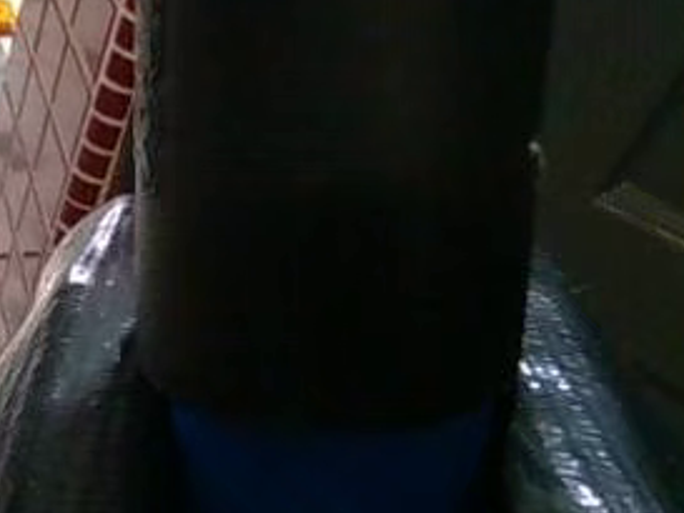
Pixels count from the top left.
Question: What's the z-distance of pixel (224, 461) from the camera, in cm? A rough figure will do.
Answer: 6 centimeters.

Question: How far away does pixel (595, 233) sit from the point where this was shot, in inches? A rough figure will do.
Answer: 19 inches.

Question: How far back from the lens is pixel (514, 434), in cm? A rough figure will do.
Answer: 6 centimeters.

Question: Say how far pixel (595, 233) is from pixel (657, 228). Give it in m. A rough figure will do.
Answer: 0.03 meters.

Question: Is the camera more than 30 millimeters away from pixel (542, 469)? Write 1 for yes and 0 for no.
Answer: 1

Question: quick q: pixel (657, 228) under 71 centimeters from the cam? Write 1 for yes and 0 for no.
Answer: 1

